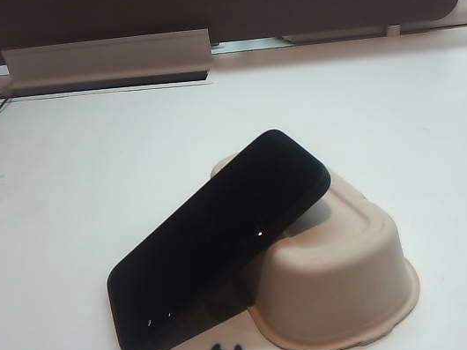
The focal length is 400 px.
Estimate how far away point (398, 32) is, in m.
0.742
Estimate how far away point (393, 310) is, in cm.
24.3
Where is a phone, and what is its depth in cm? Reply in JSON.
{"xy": [212, 242], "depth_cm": 24.8}
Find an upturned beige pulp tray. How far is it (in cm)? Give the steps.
Position in the image: (340, 278)
Opposite edges: (279, 240), (395, 325)
Size in the image = sqrt((395 - 279)^2 + (325 - 240)^2) = 144 px
Actual size: about 8.8 cm
Distance from the camera = focal length * actual size / size in the image = 400 * 8.8 / 144 = 24.4 cm
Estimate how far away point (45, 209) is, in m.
0.383
